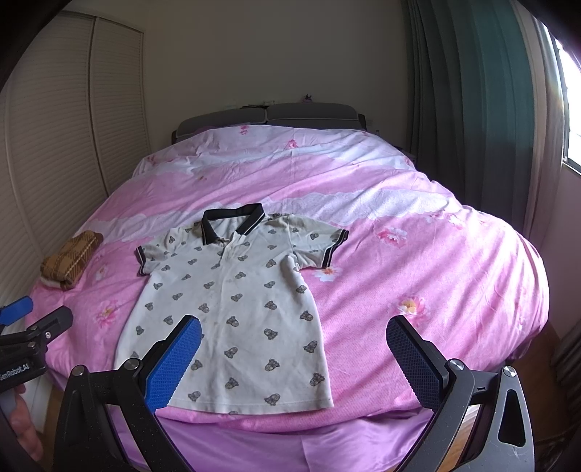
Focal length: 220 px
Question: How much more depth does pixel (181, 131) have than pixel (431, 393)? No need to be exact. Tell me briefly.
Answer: Compared with pixel (431, 393), pixel (181, 131) is farther from the lens by 1.7 m.

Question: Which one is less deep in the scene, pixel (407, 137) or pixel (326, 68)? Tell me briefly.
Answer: Of pixel (407, 137) and pixel (326, 68), the one in front from the camera's view is pixel (326, 68).

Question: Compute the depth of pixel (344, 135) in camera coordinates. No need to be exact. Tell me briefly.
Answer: From the lens, pixel (344, 135) is about 0.9 m away.

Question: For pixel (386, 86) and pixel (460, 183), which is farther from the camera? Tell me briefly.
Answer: Comparing how far pixel (386, 86) and pixel (460, 183) are from the camera, the farther is pixel (386, 86).

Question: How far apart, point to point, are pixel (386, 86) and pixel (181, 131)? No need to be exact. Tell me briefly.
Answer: The actual distance between pixel (386, 86) and pixel (181, 131) is close to 2.2 m.

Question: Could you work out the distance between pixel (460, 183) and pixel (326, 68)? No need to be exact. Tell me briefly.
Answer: From pixel (460, 183) to pixel (326, 68) it is 1.7 m.

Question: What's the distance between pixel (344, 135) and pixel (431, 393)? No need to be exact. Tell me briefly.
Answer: Measured point to point, pixel (344, 135) and pixel (431, 393) are 1.1 m apart.

